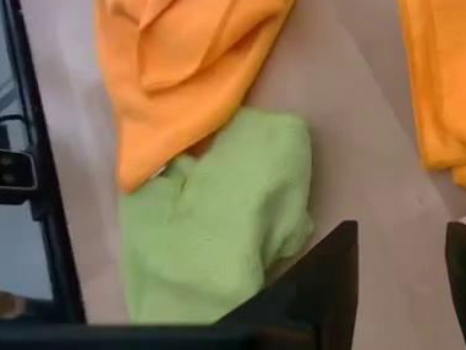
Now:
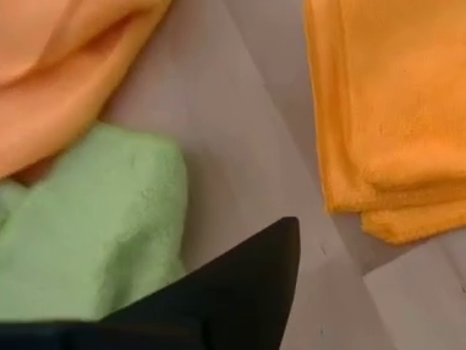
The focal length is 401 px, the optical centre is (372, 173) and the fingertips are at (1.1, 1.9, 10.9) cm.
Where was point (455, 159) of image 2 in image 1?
out of view
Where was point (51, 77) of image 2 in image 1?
[209, 74]
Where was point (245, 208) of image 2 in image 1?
[356, 169]
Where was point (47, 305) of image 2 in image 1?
[217, 242]
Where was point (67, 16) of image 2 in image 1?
[221, 27]
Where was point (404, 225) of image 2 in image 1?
out of view
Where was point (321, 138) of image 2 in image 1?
[417, 107]
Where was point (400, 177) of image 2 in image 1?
out of view
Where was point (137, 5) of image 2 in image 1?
[268, 11]
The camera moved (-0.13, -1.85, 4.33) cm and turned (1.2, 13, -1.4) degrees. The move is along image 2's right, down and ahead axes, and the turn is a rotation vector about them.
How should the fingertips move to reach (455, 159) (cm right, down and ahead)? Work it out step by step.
Match in image 1: out of view, so can't triangulate
Depth by eye: about 20.6 cm
Right of the camera = (x - centre x) * depth / focal length = (455 - 372) * 20.6 / 401 = 4.3 cm
Down from the camera = (y - centre y) * depth / focal length = (159 - 173) * 20.6 / 401 = -0.7 cm
Offset = (right, down, depth) - fingertips = (4.3, -0.7, 20.6) - (1.1, 1.9, 10.9) = (3.2, -2.6, 9.7) cm
Between the fingers? no
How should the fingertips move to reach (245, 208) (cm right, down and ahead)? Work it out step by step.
Match in image 1: (356, 169)
Lens distortion: small
With the camera's turn undone = (356, 169) rotated by (-1.2, -13, 1.4) degrees = (262, 176)
Parallax in y = 176 - 208 = -32 px
Pixels from centre = 176 - 173 = 3 px
Depth = (focal length * move down - pixels from centre * move ahead) / parallax = (401 * (-1.85) - 3 * 4.33) / (-32) = (-741.85 - 12.99) / (-32) = -754.84 / (-32) = 23.6 cm
Right of the camera = (x - centre x) * depth / focal length = (245 - 372) * 23.6 / 401 = -7.5 cm
Down from the camera = (y - centre y) * depth / focal length = (208 - 173) * 23.6 / 401 = 2.1 cm
Offset = (right, down, depth) - fingertips = (-7.5, 2.1, 23.6) - (1.1, 1.9, 10.9) = (-8.6, 0.2, 12.7) cm
Between the fingers? no
